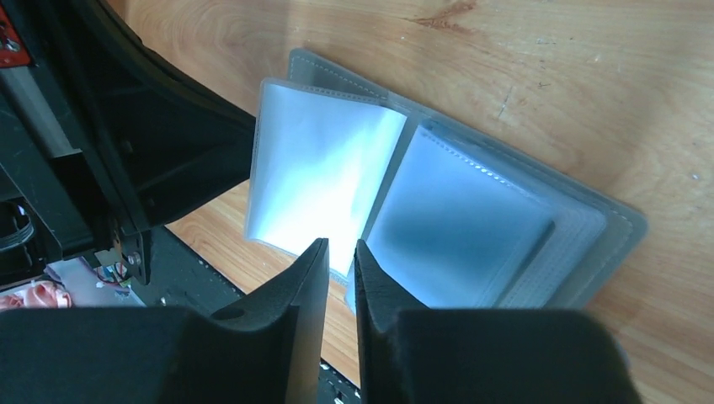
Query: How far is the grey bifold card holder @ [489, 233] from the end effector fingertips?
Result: about 59 millimetres
